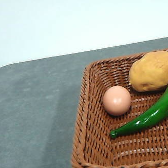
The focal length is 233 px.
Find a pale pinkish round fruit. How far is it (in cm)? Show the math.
Position in the image: (117, 100)
Edges: (116, 85), (116, 116)
Size in pixels = 116 - 85 = 31 px
True size ≈ 4.7 cm
Depth = focal length * true size / size in pixels = 233 * 4.7 / 31 = 35.3 cm
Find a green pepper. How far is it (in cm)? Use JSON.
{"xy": [155, 109], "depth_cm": 32.0}
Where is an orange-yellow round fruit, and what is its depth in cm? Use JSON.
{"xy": [155, 71], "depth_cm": 37.0}
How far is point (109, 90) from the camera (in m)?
0.356
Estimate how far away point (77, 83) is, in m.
0.523
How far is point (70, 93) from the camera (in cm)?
48.4
